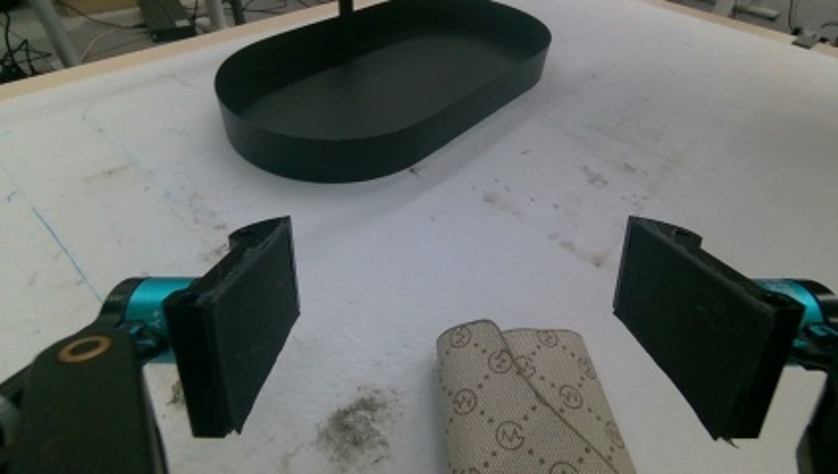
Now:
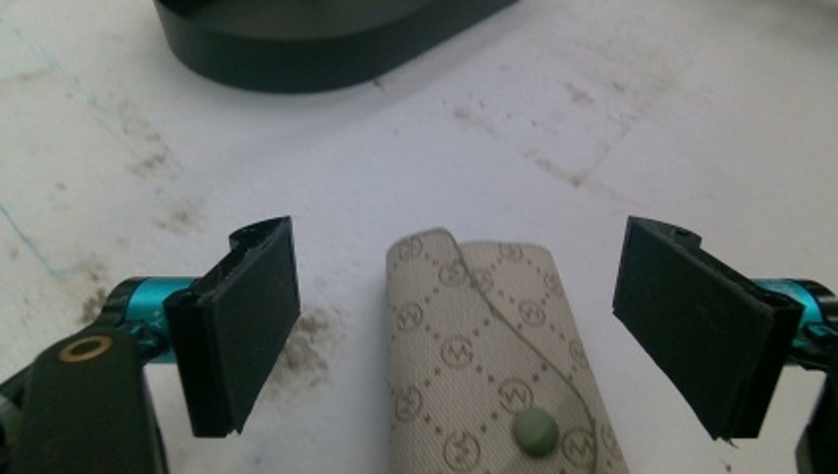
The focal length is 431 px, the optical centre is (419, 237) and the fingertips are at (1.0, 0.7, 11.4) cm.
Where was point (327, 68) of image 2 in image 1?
[370, 160]
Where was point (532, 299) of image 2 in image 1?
[570, 383]
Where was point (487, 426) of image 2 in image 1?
out of view
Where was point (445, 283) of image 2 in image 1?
[494, 370]
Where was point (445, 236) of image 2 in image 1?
[491, 325]
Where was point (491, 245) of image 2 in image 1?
[530, 333]
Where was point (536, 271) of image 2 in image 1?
[571, 355]
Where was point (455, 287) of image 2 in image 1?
[503, 374]
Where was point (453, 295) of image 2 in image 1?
[502, 382]
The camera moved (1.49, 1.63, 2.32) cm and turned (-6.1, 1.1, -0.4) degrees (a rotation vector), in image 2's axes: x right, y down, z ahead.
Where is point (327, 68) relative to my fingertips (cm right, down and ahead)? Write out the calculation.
Match in image 1: (370, 160)
Lens distortion: small
With the camera's turn undone = (370, 160) rotated by (6.1, -1.1, 0.4) degrees = (361, 111)
Shift in y = 111 − 68 = 43 px
Pixels from centre = 111 − 237 = -126 px
Depth = (focal length × move down − pixels from centre × move ahead) ÷ shift = (431 × 1.63 − (-126) × 2.32) ÷ 43 = (702.53 − (-292.32)) ÷ 43 = 994.85 ÷ 43 = 23.1 cm
Right of the camera = (x − centre x) × depth ÷ focal length = (327 − 419) × 23.1 ÷ 431 = -4.9 cm
Down from the camera = (y − centre y) × depth ÷ focal length = (68 − 237) × 23.1 ÷ 431 = -9.1 cm
From the fingertips = (right, down, depth) − fingertips = (-4.9, -9.1, 23.1) − (1.0, 0.7, 11.4) = (-5.9, -9.8, 11.7) cm
Between the fingers? no
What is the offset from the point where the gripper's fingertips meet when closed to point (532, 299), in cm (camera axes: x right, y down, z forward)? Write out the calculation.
Match in image 1: (570, 383)
Lens distortion: small
With the camera's turn undone = (570, 383) rotated by (6.1, -1.1, 0.4) degrees = (556, 334)
Shift in y = 334 − 299 = 35 px
Pixels from centre = 334 − 237 = 97 px
Depth = (focal length × move down − pixels from centre × move ahead) ÷ shift = (431 × 1.63 − 97 × 2.32) ÷ 35 = (702.53 − 225.04) ÷ 35 = 477.49 ÷ 35 = 13.6 cm
Right of the camera = (x − centre x) × depth ÷ focal length = (532 − 419) × 13.6 ÷ 431 = 3.6 cm
Down from the camera = (y − centre y) × depth ÷ focal length = (299 − 237) × 13.6 ÷ 431 = 2.0 cm
From the fingertips = (right, down, depth) − fingertips = (3.6, 2.0, 13.6) − (1.0, 0.7, 11.4) = (2.6, 1.3, 2.2) cm
Between the fingers? no
